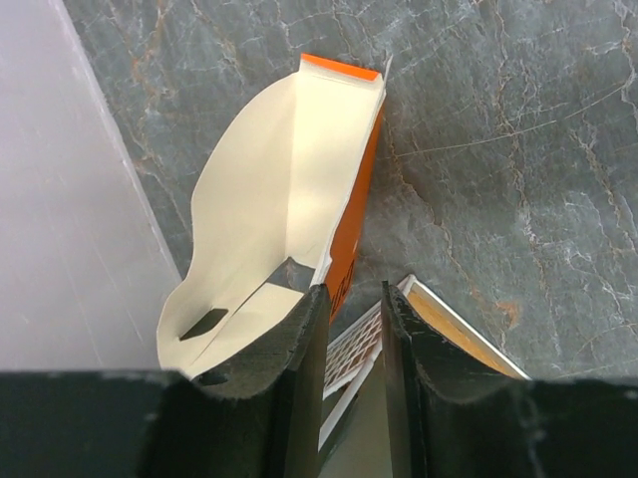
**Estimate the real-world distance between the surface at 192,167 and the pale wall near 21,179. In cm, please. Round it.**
about 10 cm

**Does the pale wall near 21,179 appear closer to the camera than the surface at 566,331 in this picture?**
nope

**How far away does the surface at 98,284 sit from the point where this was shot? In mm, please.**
about 330 mm

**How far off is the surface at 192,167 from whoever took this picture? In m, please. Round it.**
about 0.32 m

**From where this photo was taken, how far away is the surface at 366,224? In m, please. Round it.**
about 0.27 m

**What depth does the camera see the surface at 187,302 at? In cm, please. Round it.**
about 21 cm

